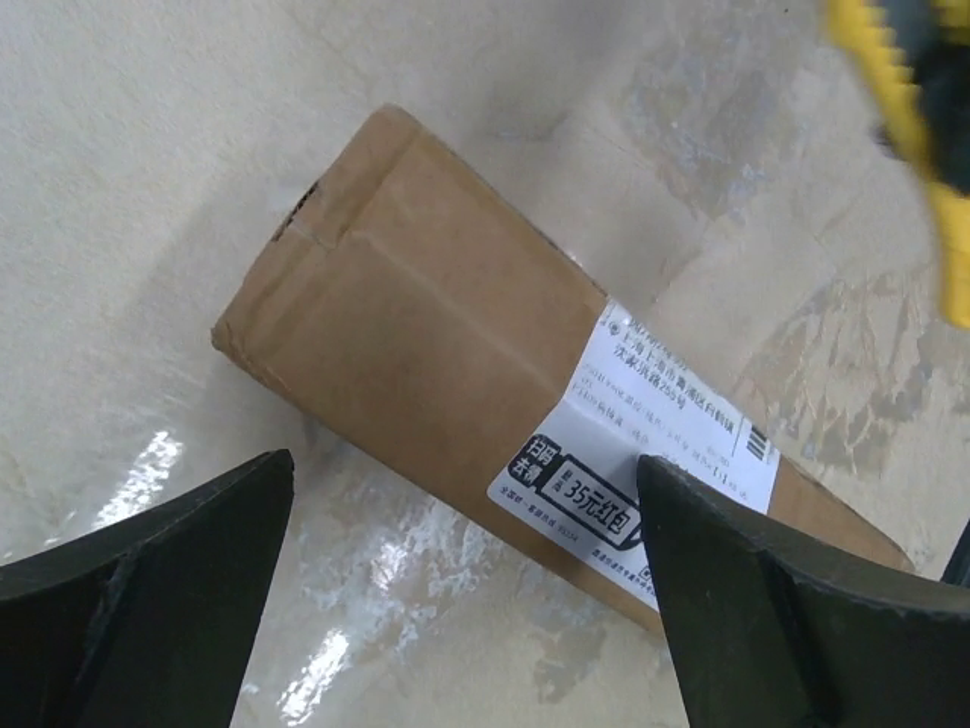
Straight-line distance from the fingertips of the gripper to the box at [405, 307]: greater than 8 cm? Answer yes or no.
No
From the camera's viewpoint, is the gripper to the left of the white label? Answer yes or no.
Yes
